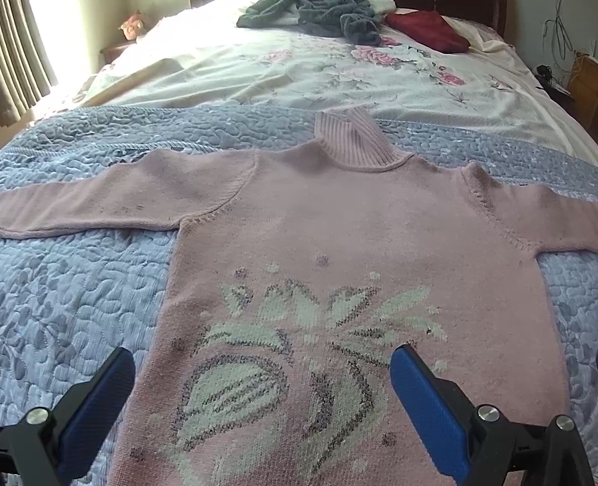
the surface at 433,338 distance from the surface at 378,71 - 0.76 m
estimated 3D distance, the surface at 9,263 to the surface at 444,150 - 0.72 m
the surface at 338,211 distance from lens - 0.40 m
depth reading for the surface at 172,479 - 0.17 m
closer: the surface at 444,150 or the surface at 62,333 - the surface at 62,333
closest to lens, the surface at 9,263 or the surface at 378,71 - the surface at 9,263
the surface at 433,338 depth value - 0.27 m
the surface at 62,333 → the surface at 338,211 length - 0.35 m
